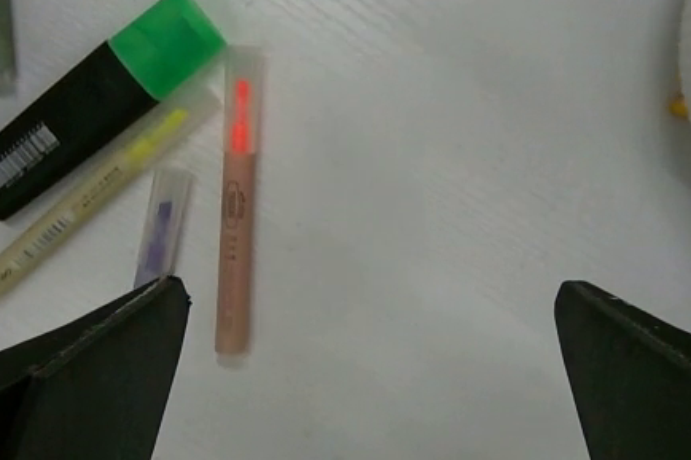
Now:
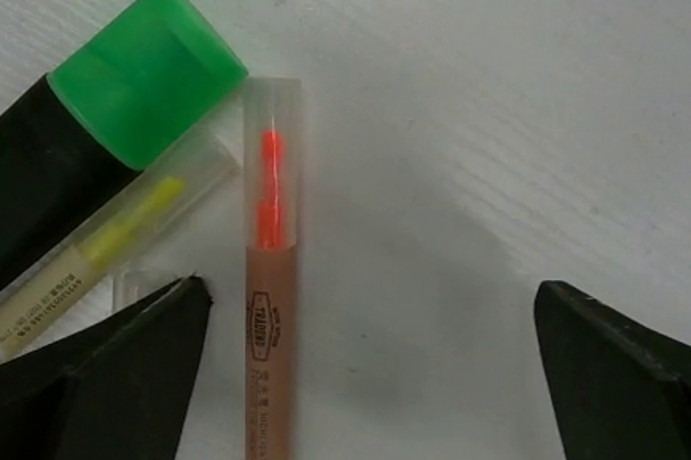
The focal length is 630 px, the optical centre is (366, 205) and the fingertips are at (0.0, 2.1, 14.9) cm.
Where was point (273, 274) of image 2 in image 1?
[241, 169]
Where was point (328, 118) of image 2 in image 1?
[278, 74]
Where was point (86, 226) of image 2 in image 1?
[128, 134]
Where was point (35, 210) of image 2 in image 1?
[96, 119]
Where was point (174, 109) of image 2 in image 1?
[181, 63]
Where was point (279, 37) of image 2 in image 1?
[248, 24]
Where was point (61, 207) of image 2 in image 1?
[112, 119]
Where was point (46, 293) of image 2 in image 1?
[101, 179]
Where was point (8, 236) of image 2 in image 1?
[78, 135]
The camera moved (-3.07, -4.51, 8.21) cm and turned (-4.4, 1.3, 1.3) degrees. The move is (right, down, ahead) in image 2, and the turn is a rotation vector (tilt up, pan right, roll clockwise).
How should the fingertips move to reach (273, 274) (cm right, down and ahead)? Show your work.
Same point in image 1: (241, 169)
Lens distortion: small
Corrected for the turn = (241, 169) rotated by (4.4, -1.3, -1.3) degrees = (224, 123)
Shift in y = 123 - 274 = -151 px
Pixels from centre = 123 - 205 = -82 px
Depth = (focal length * move down - pixels from centre * move ahead) / shift = (630 * (-4.51) - (-82) * 8.21) / (-151) = (-2841.3 - (-673.22)) / (-151) = -2168.08 / (-151) = 14.4 cm
Right of the camera = (x - centre x) * depth / focal length = (273 - 366) * 14.4 / 630 = -2.1 cm
Down from the camera = (y - centre y) * depth / focal length = (274 - 205) * 14.4 / 630 = 1.6 cm
Offset = (right, down, depth) - fingertips = (-2.1, 1.6, 14.4) - (0.0, 2.1, 14.9) = (-2.1, -0.5, -0.5) cm
If I closed now, would that point be between the fingertips? maybe
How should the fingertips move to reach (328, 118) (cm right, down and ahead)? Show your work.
Same point in image 1: (278, 74)
Lens distortion: small
Corrected for the turn = (278, 74) rotated by (4.4, -1.3, -1.3) degrees = (258, 24)
Shift in y = 24 - 118 = -94 px
Pixels from centre = 24 - 205 = -181 px
Depth = (focal length * move down - pixels from centre * move ahead) / shift = (630 * (-4.51) - (-181) * 8.21) / (-94) = (-2841.3 - (-1486.01)) / (-94) = -1355.29 / (-94) = 14.4 cm
Right of the camera = (x - centre x) * depth / focal length = (328 - 366) * 14.4 / 630 = -0.9 cm
Down from the camera = (y - centre y) * depth / focal length = (118 - 205) * 14.4 / 630 = -2.0 cm
Offset = (right, down, depth) - fingertips = (-0.9, -2.0, 14.4) - (0.0, 2.1, 14.9) = (-0.9, -4.1, -0.5) cm
If I closed now, would that point be between the fingertips? no
